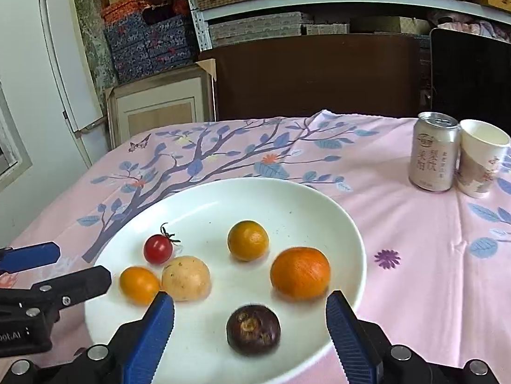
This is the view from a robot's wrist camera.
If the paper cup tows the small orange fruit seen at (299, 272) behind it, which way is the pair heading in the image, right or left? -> right
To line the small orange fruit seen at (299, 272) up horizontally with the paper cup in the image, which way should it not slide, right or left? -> left
